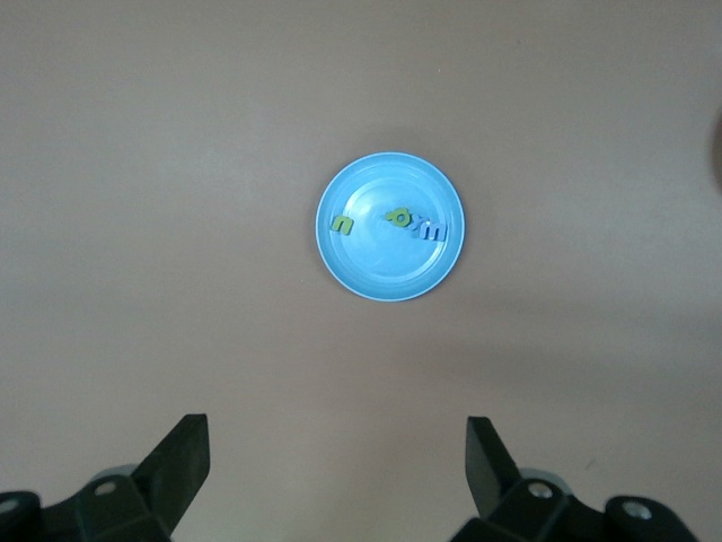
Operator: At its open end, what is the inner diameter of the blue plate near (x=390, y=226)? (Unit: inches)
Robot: About 7.4 inches
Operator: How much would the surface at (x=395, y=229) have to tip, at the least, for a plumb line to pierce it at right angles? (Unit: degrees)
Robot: About 6 degrees
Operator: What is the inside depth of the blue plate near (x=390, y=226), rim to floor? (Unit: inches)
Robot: About 0.8 inches
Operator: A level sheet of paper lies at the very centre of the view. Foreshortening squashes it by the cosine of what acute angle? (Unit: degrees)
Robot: About 7 degrees
